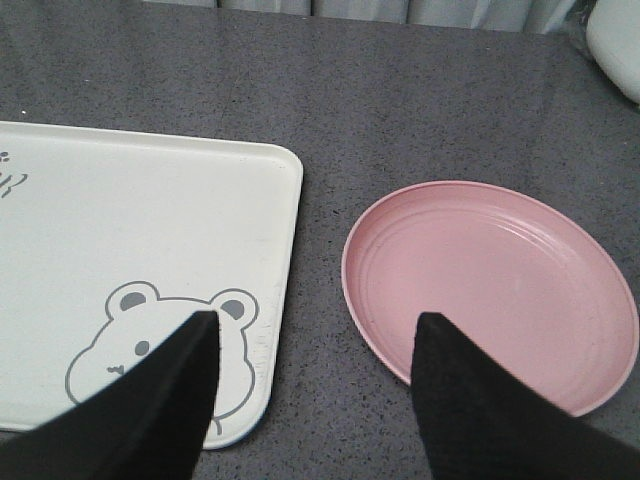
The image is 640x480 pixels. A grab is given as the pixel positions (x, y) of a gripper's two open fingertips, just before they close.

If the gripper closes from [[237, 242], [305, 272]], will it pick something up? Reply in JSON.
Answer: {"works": false, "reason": "off_balance"}

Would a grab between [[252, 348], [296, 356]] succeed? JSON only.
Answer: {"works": true}

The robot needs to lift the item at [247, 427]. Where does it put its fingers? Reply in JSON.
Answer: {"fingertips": [[261, 310], [299, 318]]}

